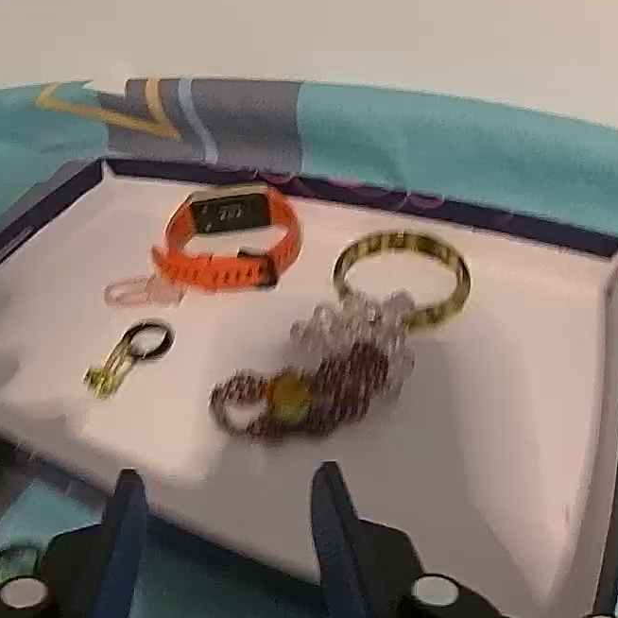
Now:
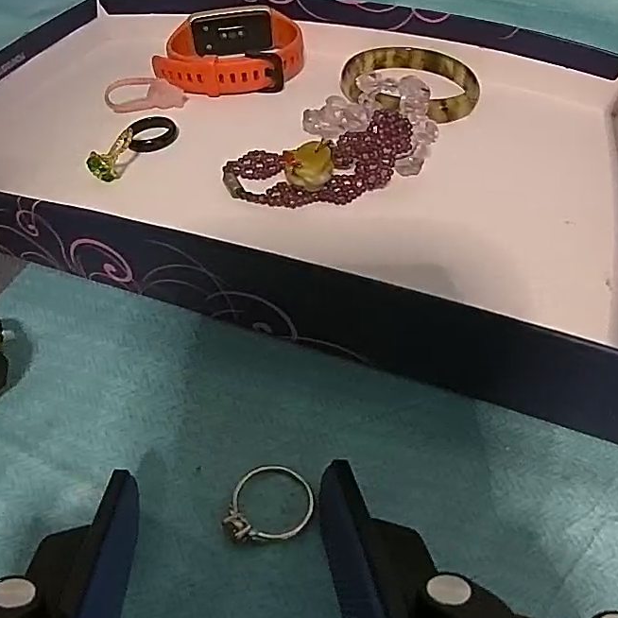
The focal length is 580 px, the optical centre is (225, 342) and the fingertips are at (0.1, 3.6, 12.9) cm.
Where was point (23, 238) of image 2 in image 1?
[25, 464]
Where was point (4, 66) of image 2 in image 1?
[11, 243]
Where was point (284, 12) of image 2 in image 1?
[283, 191]
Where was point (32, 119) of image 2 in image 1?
[38, 298]
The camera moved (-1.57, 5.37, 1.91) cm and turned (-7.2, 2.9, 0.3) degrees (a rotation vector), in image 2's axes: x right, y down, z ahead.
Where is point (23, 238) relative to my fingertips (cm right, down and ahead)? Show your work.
Match in image 1: (25, 464)
Lens distortion: too large to triangulate
Depth ~ 17.8 cm
Right of the camera ~ -6.6 cm
Down from the camera ~ -3.4 cm
Offset = (right, down, depth) - fingertips = (-6.6, -3.4, 17.8) - (0.1, 3.6, 12.9) = (-6.7, -7.0, 4.9) cm
Is that point where the fingertips would close? no
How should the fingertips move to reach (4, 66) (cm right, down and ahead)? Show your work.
Match in image 1: (11, 243)
Lens distortion: too large to triangulate
Depth ~ 26.0 cm
Right of the camera ~ -11.4 cm
Down from the camera ~ -14.3 cm
Offset = (right, down, depth) - fingertips = (-11.4, -14.3, 26.0) - (0.1, 3.6, 12.9) = (-11.5, -17.9, 13.1) cm
Is that point where the fingertips would close? no
